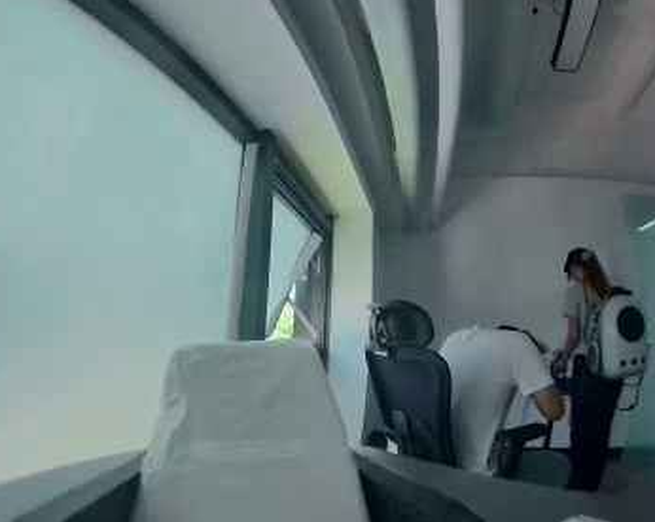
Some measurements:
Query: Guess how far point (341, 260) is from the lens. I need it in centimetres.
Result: roughly 185.3 centimetres
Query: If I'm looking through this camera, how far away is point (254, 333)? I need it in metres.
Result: roughly 0.902 metres
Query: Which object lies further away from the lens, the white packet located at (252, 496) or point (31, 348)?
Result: point (31, 348)
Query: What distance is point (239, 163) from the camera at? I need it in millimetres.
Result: roughly 1081 millimetres
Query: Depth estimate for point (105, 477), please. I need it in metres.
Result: roughly 0.049 metres
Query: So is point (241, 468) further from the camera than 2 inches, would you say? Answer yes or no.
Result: yes
